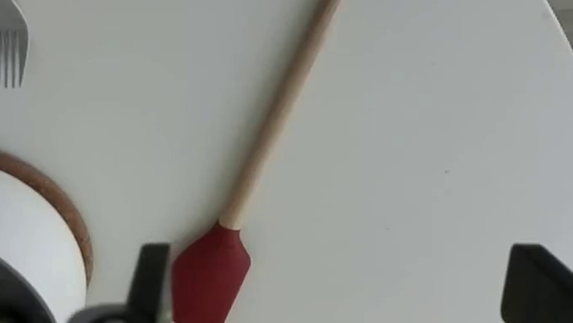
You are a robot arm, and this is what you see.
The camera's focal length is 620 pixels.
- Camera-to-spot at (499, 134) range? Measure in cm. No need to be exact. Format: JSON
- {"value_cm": 49}
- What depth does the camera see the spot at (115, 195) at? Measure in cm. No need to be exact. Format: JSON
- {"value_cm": 47}
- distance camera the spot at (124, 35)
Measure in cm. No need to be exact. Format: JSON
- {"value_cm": 42}
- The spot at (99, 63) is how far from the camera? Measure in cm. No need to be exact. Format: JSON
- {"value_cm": 43}
